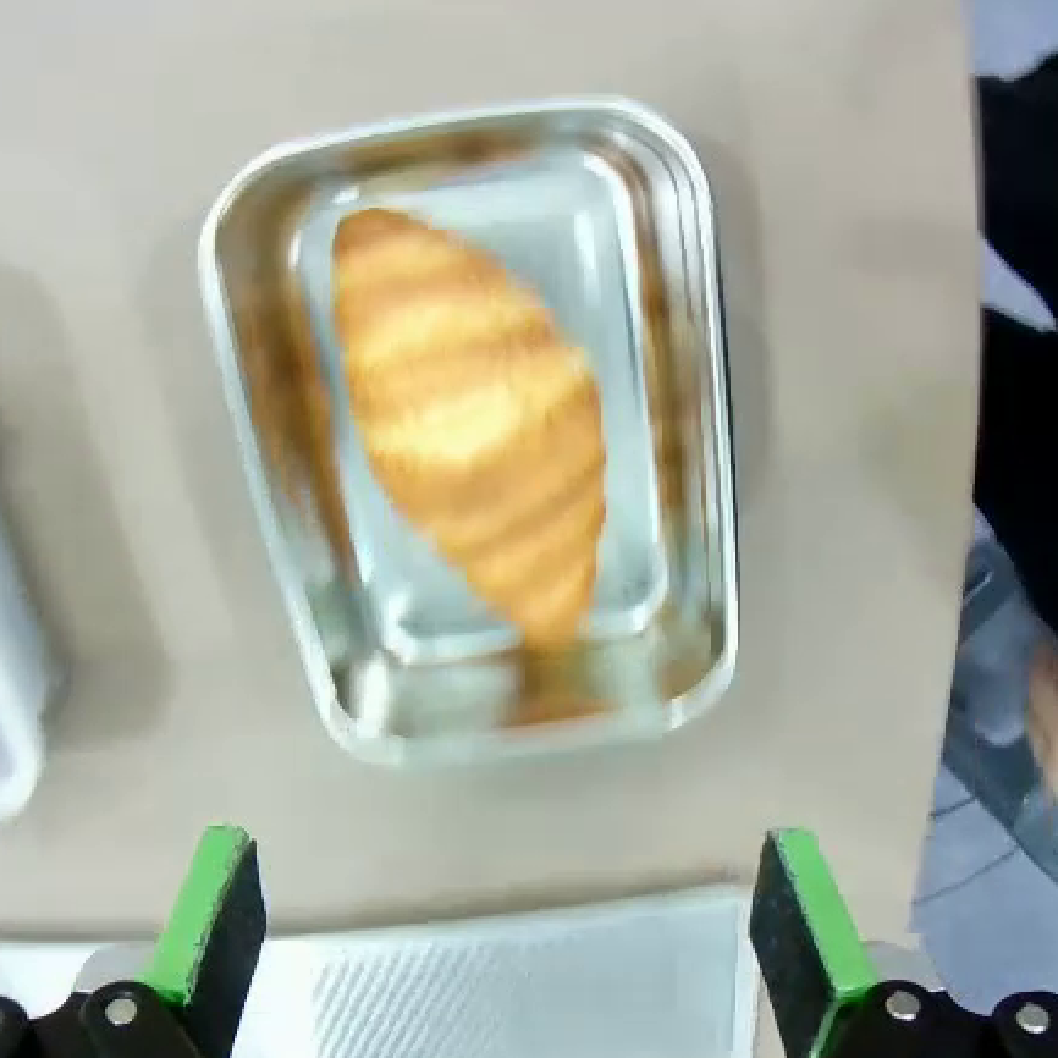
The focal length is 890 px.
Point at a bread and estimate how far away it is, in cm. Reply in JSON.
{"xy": [470, 392], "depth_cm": 23.0}
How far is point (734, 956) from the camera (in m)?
0.40
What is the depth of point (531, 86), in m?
0.23
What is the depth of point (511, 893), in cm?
37.5
